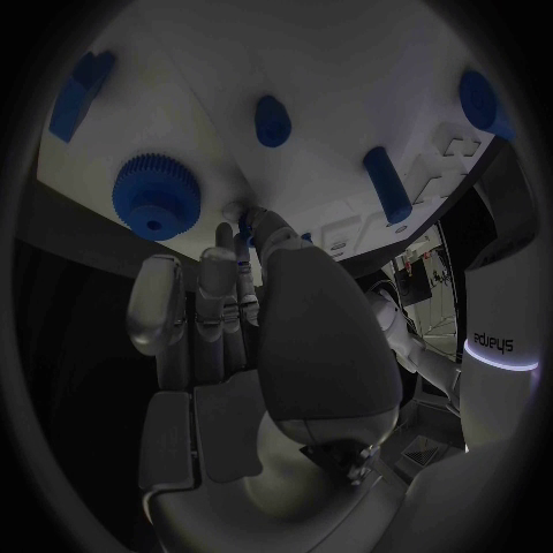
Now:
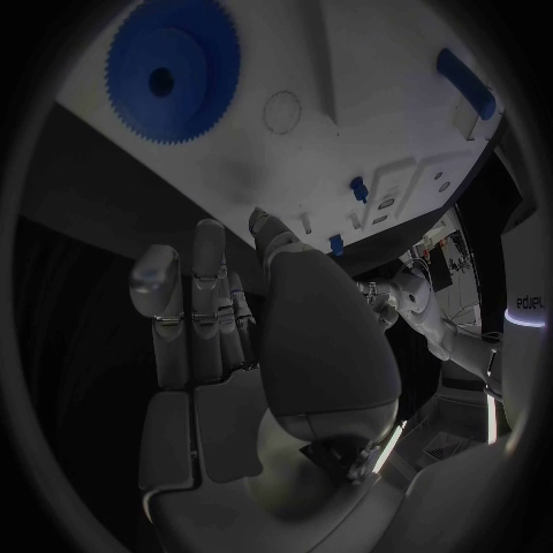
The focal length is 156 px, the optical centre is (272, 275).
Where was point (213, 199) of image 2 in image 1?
[194, 253]
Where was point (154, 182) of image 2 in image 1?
[152, 245]
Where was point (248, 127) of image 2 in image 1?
[212, 221]
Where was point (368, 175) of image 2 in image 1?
[316, 231]
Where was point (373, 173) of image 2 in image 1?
[321, 229]
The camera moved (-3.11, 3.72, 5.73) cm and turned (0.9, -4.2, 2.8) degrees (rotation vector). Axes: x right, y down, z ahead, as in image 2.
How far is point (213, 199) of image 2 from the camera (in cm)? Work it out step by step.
Same point in image 1: (194, 253)
Lens distortion: too large to triangulate
Depth by eye ≈ 12.1 cm
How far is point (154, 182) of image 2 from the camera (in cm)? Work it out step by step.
Same point in image 1: (152, 245)
Lens distortion: too large to triangulate
Depth by eye ≈ 8.6 cm
